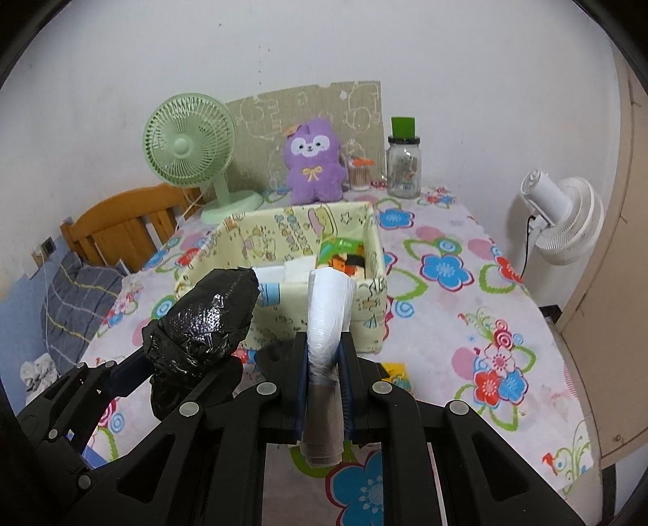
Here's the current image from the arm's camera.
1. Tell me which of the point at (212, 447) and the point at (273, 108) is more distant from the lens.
point at (273, 108)
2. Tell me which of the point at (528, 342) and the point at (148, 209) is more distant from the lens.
point at (148, 209)
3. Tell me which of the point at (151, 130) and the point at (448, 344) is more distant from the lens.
point at (151, 130)
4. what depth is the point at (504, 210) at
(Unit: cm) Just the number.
64.0
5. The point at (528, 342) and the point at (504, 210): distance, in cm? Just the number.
63.5
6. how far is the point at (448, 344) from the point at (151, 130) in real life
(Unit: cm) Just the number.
63.2
